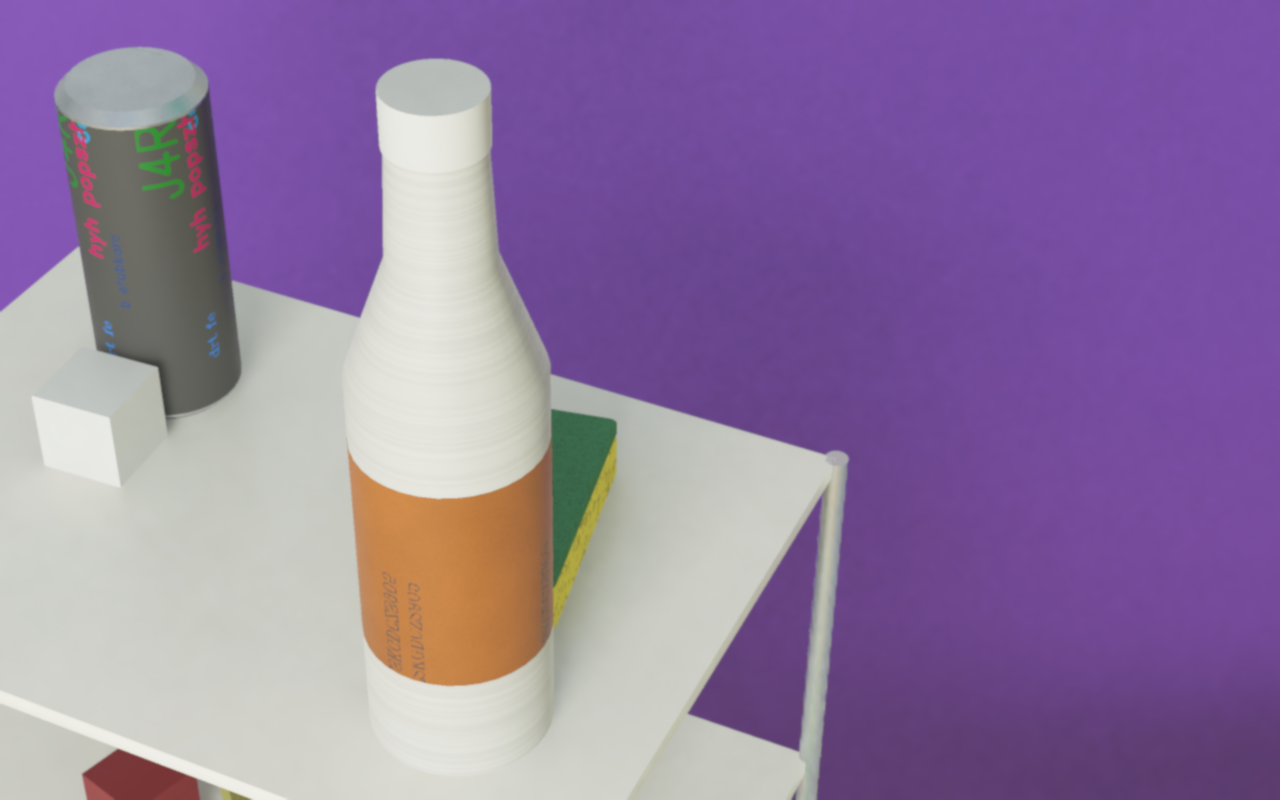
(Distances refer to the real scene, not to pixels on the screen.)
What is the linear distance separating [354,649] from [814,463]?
19.0cm

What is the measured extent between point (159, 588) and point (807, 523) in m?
0.785

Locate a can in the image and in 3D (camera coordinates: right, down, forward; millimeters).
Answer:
[152,220], at (-172, -63, 782)

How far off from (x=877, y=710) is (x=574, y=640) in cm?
90.2

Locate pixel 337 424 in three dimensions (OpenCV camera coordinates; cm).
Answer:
(-11.4, 0.9, 84.1)

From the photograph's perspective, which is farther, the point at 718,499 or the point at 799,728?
the point at 799,728

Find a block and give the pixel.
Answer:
(100, 416)

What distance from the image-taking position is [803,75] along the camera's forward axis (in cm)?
128.7

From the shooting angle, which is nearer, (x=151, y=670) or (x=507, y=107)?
(x=151, y=670)

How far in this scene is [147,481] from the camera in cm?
81.2

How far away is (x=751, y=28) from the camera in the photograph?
1.265 metres

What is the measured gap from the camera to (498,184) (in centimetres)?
131.3

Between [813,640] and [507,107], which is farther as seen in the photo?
[507,107]

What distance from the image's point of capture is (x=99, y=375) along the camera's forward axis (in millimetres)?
809

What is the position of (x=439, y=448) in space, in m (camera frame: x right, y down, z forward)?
(-0.056, 0.014, 0.620)

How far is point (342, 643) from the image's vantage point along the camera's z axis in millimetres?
748

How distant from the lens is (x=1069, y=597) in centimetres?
156.7

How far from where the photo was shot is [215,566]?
777 mm

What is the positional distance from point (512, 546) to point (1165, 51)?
0.775m
